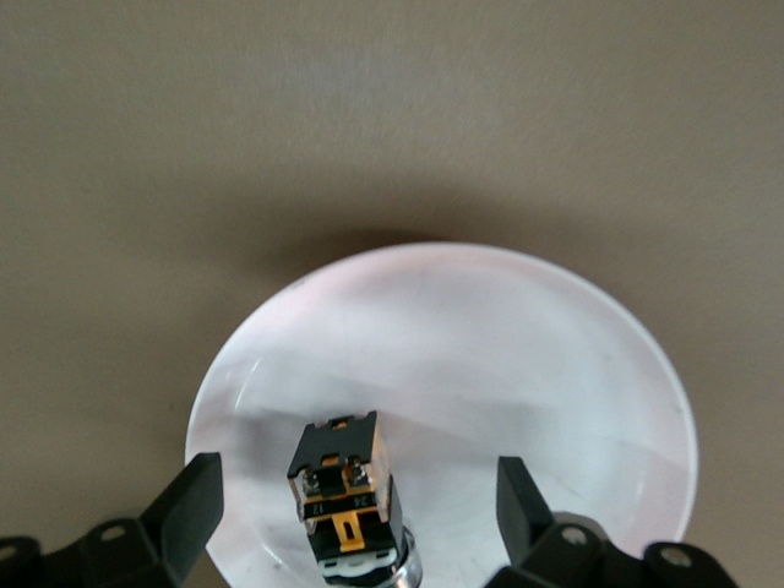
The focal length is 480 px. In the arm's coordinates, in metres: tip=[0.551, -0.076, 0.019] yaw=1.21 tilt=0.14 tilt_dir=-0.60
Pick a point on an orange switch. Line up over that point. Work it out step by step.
Orange switch: at (350, 504)
Spot straight below the gripper: (363, 468)
Gap right in the image: about -0.004 m
Gap up in the image: about -0.007 m
Image right, in the arm's axes = (cos(yaw), sin(yaw)) = (cos(1.21), sin(1.21)) = (0.353, 0.936)
Image up, in the arm's axes = (-sin(yaw), cos(yaw)) = (-0.936, 0.353)
Move = gap right * image right + gap up * image up = -0.004 * (0.353, 0.936) + (-0.007) * (-0.936, 0.353) = (0.005, -0.006) m
New position = tip + move = (0.551, -0.076) + (0.005, -0.006) = (0.556, -0.082) m
Distance to move = sqrt(0.005^2 + (-0.006)^2) = 0.008 m
Lined up already (within 0.02 m)? 0.008 < 0.02, so yes
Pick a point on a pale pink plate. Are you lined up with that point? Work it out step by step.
Pale pink plate: at (490, 355)
Spot straight below the gripper: (363, 468)
Gap right in the image: about 0.045 m
Gap up in the image: about 0.033 m
Image right, in the arm's axes = (cos(yaw), sin(yaw)) = (cos(1.21), sin(1.21)) = (0.353, 0.936)
Image up, in the arm's axes = (-sin(yaw), cos(yaw)) = (-0.936, 0.353)
Move = gap right * image right + gap up * image up = 0.045 * (0.353, 0.936) + 0.033 * (-0.936, 0.353) = (-0.015, 0.054) m
New position = tip + move = (0.551, -0.076) + (-0.015, 0.054) = (0.536, -0.022) m
Distance to move = sqrt((-0.015)^2 + 0.054^2) = 0.056 m
Lined up (within 0.02 m)? 0.056 >= 0.02, so no
